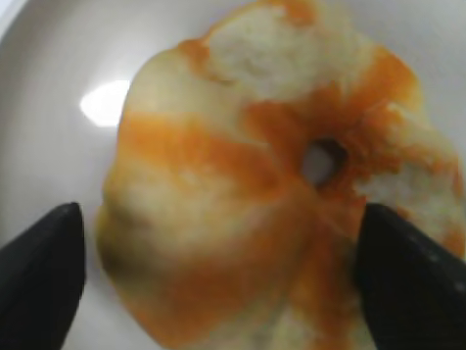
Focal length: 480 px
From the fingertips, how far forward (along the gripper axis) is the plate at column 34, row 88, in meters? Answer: 0.037 m.
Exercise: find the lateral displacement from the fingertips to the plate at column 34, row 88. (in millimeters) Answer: Left: 55 mm.
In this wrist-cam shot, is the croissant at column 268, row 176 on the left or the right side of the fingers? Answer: Right.
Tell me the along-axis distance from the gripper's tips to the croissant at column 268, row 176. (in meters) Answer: 0.007 m.
